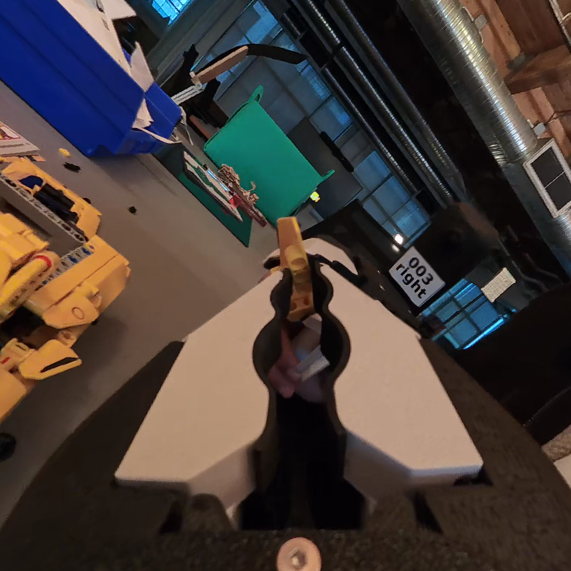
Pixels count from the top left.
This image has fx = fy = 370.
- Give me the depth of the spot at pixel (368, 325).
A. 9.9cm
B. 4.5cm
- A
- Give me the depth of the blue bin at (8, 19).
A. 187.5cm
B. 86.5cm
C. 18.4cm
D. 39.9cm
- D
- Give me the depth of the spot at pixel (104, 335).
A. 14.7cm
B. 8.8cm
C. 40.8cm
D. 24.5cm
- D
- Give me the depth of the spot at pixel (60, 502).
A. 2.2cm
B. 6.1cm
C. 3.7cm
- B
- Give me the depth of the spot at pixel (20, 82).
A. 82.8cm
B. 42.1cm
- B
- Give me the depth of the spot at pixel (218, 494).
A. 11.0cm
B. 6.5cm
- B
